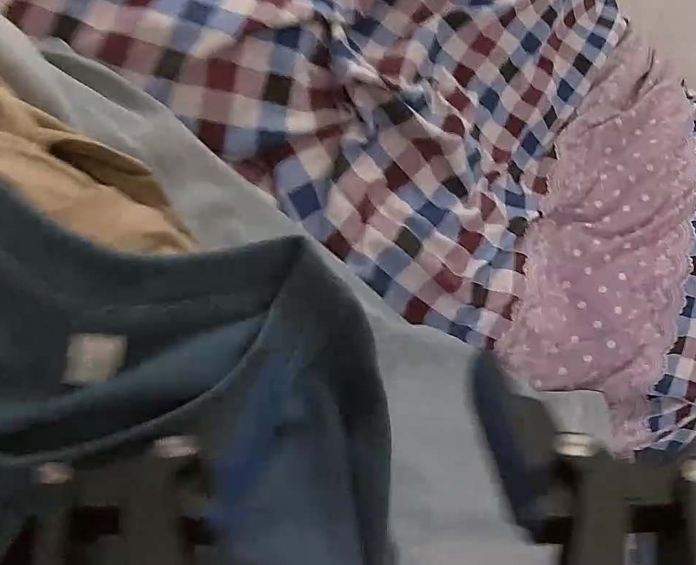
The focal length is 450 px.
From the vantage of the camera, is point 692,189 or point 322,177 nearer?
point 322,177

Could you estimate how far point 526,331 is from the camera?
0.43 metres

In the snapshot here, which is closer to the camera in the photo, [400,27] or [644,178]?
[400,27]

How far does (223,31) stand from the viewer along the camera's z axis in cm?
28.3

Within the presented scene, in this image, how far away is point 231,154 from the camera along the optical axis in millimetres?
322

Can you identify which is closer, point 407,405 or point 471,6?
point 407,405

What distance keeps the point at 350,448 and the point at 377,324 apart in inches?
6.53

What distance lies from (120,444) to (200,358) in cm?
3.8

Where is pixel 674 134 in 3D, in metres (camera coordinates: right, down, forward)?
(0.437, -0.191, 0.456)

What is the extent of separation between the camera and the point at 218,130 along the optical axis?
0.31 meters

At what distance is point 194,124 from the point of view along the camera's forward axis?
29.9 cm

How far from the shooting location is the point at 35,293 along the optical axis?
110mm

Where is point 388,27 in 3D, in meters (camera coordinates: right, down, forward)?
(0.038, -0.256, 0.395)

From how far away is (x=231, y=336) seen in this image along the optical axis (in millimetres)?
141

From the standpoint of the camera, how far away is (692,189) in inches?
16.80

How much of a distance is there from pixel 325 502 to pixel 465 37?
0.45 m

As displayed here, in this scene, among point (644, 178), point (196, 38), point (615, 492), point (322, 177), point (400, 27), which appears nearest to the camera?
point (615, 492)

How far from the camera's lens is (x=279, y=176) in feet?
1.12

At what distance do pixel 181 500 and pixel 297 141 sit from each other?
0.32m

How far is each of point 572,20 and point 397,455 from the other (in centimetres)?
54.9

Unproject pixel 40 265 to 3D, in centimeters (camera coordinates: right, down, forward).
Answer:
(-9.4, -0.3, 11.3)

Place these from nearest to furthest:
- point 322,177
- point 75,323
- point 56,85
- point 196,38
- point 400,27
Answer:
point 75,323
point 56,85
point 196,38
point 322,177
point 400,27

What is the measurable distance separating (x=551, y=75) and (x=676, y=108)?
213 mm
